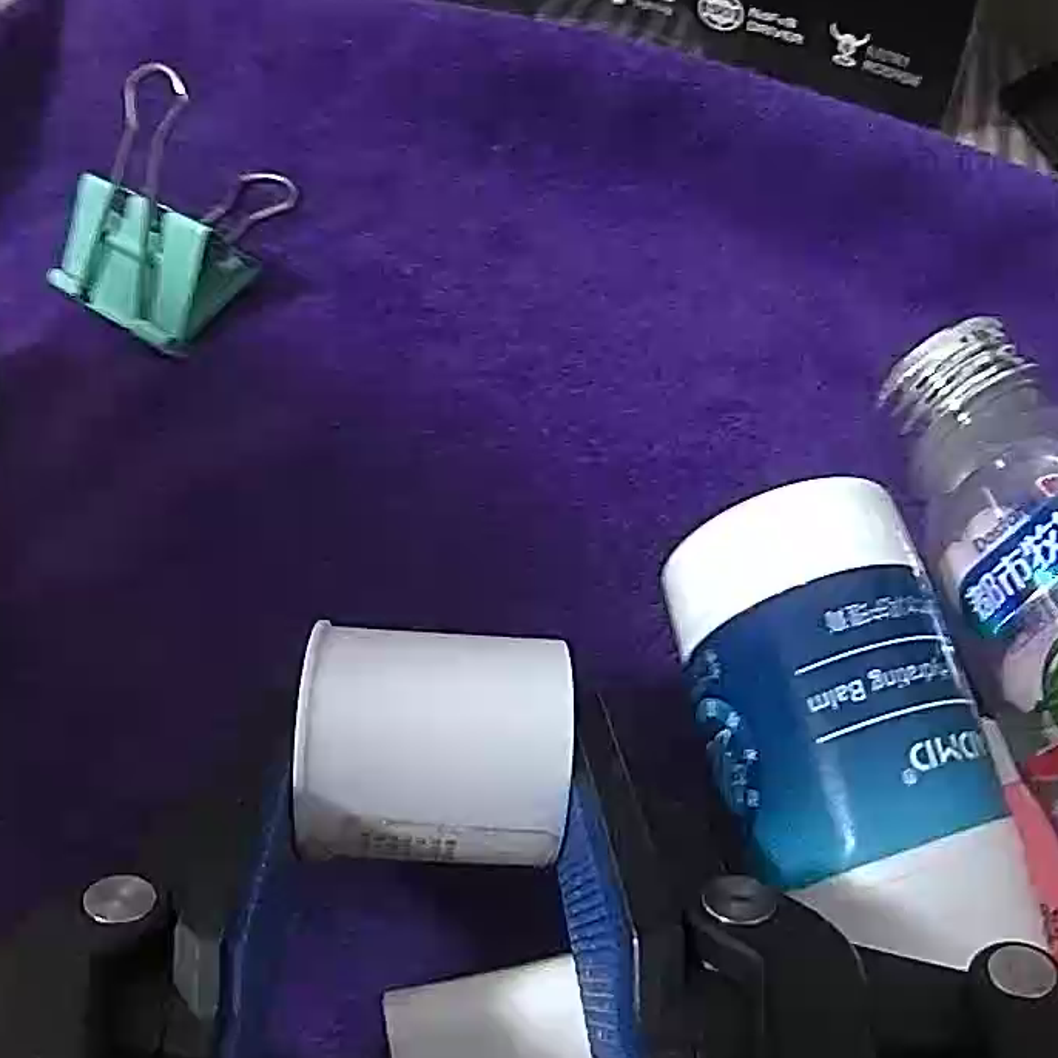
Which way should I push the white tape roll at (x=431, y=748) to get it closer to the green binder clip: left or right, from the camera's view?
Left
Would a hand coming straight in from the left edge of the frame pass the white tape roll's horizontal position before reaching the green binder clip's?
No
